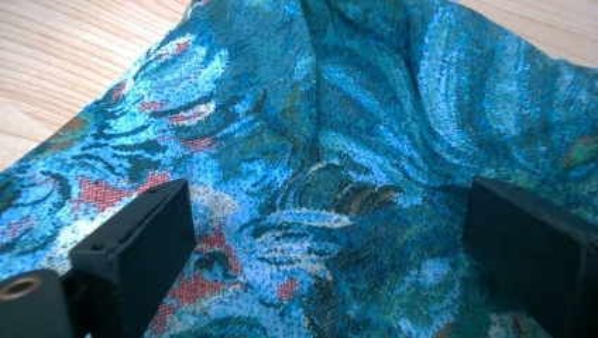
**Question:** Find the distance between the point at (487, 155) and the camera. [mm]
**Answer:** 90 mm, roughly.

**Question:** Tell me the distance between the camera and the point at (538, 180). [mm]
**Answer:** I'd say 81 mm.

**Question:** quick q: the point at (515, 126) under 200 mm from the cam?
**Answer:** Yes.

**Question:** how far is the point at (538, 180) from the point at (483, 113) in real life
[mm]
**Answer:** roughly 24 mm

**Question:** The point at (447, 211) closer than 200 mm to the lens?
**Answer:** Yes.

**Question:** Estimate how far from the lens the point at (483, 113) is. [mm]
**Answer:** Somewhere near 92 mm.

